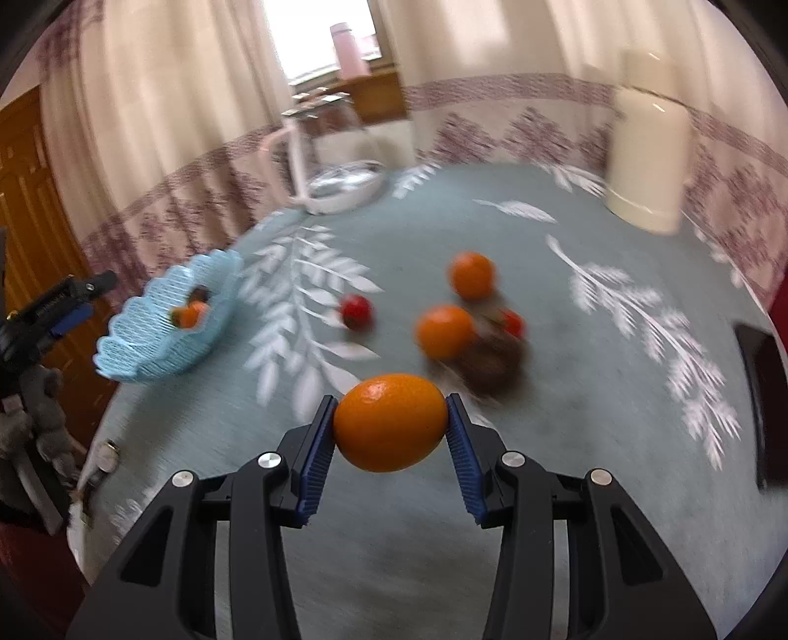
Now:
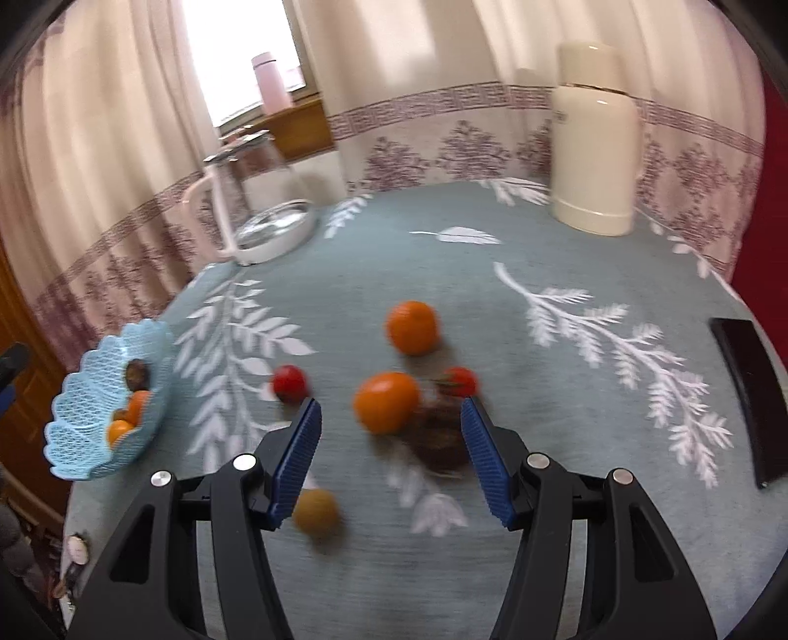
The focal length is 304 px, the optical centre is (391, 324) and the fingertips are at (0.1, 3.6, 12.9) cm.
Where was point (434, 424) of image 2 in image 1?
[486, 352]
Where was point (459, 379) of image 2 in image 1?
[510, 320]
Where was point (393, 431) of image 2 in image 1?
[447, 355]
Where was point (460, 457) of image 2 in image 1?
[503, 384]
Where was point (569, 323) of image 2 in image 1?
[608, 296]
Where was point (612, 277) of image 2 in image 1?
[652, 268]
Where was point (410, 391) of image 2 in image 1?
[466, 323]
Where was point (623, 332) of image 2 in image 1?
[654, 313]
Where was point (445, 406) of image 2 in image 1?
[497, 339]
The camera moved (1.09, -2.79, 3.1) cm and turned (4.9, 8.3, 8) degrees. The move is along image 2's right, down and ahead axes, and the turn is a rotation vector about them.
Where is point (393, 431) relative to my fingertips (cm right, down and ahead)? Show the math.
Match in image 1: (447, 355)
Lens distortion: too large to triangulate
Depth by eye ≈ 17.6 cm
Right of the camera ≈ 0.2 cm
Down from the camera ≈ 6.5 cm
From the fingertips = (right, down, depth) − fingertips = (0.2, 6.5, 17.6) − (0.1, 3.6, 12.9) = (0.1, 2.9, 4.7) cm
Would closing now pinch that exact spot? no
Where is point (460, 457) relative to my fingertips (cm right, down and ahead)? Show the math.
Match in image 1: (503, 384)
Lens distortion: too large to triangulate
Depth by eye ≈ 15.0 cm
Right of the camera ≈ 3.8 cm
Down from the camera ≈ 7.2 cm
From the fingertips = (right, down, depth) − fingertips = (3.8, 7.2, 15.0) − (0.1, 3.6, 12.9) = (3.7, 3.6, 2.1) cm
Would closing now pinch that exact spot? no
